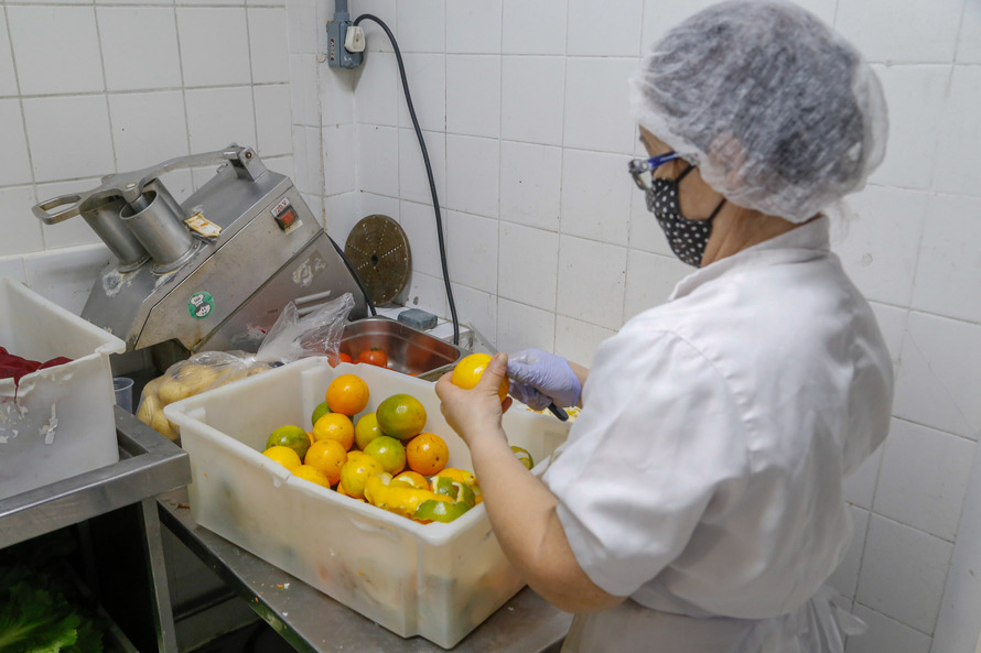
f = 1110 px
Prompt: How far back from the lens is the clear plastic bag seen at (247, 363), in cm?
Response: I'd say 178.1 centimeters.

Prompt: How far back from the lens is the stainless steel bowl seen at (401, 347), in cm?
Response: 209.2 centimeters.

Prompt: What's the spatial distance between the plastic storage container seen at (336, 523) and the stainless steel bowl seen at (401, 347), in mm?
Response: Around 731 millimeters, point to point.

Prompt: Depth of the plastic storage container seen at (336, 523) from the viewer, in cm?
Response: It's roughly 139.1 centimeters from the lens.

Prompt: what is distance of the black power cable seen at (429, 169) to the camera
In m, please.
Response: Looks like 2.122 meters.

